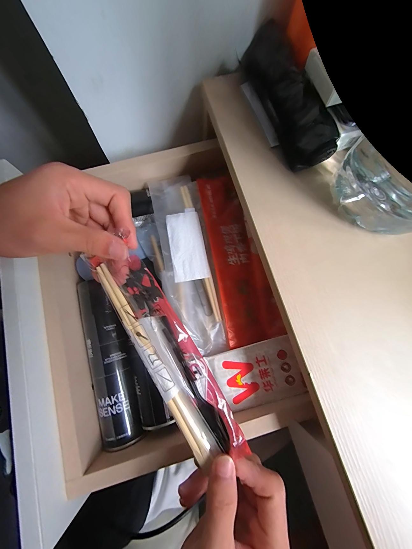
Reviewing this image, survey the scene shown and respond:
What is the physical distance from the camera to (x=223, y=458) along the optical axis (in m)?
0.166

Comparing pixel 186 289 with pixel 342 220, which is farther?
pixel 186 289

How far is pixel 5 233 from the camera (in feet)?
0.478

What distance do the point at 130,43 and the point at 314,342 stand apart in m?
0.351

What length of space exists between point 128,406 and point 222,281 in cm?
18.4

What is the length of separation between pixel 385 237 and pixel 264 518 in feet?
0.837

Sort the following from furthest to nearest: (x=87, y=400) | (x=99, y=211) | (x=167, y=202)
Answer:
(x=167, y=202)
(x=87, y=400)
(x=99, y=211)

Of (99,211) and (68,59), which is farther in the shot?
(68,59)

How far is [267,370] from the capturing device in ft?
0.811

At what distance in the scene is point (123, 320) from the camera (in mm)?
184

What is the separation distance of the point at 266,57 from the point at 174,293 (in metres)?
0.278

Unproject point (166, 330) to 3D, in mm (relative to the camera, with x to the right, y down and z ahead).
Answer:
(-32, 45, 175)

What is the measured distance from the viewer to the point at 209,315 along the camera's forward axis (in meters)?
0.271

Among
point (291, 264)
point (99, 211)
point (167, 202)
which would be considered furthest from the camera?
point (167, 202)

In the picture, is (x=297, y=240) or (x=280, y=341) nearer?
(x=297, y=240)

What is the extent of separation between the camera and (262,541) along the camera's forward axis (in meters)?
0.150

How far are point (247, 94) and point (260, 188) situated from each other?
0.121m

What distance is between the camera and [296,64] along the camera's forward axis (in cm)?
21.1

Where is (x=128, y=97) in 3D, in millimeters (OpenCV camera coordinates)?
(-97, -222, 273)

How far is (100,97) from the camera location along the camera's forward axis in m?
0.258

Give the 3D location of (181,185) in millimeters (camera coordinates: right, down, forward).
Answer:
(-34, -125, 307)

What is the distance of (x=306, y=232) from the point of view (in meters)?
0.215

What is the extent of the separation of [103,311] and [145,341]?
12.1cm
